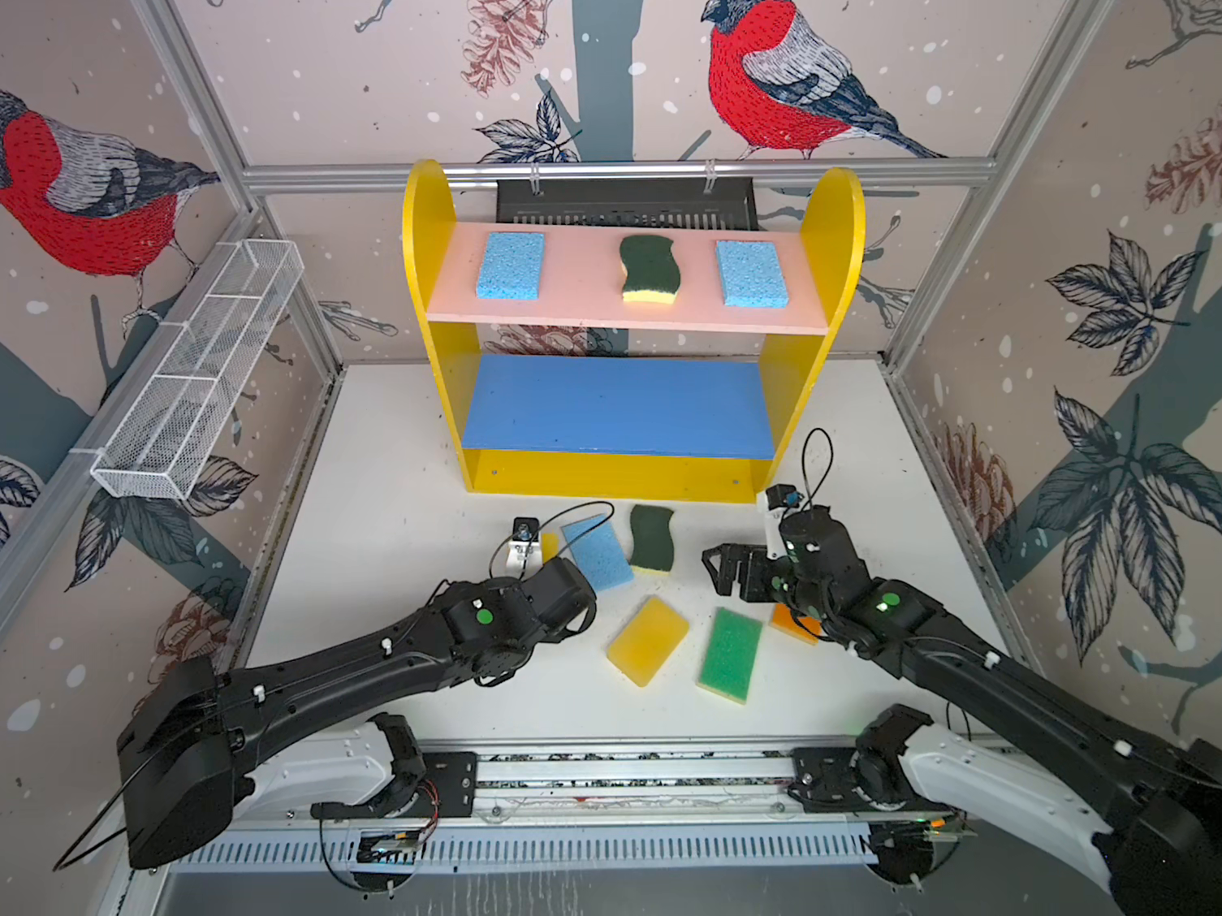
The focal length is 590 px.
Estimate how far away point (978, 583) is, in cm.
93.7
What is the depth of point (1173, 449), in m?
0.663
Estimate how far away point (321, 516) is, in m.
1.005
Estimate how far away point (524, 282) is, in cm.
73.6
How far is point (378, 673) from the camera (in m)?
0.486
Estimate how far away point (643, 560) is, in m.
0.932
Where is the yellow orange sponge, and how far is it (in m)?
(651, 632), 0.877 m
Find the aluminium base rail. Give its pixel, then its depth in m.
(494, 780), 0.762 m
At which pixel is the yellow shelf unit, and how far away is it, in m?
(650, 425), 0.942 m
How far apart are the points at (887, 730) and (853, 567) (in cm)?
20.9
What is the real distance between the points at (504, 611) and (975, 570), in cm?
80.9
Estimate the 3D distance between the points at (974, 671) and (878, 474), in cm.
58.6
